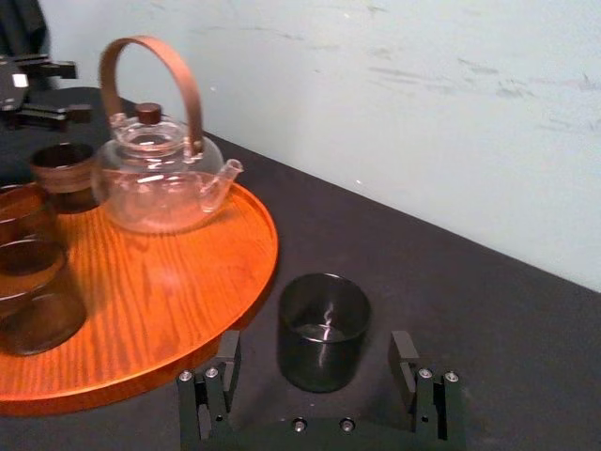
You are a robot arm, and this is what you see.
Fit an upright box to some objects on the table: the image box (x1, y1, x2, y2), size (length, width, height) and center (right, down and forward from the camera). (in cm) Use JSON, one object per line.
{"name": "black glass cup", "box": [277, 273, 371, 393], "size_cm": [6.6, 6.4, 6.0], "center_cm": [1.6, 7.9, 27.0]}

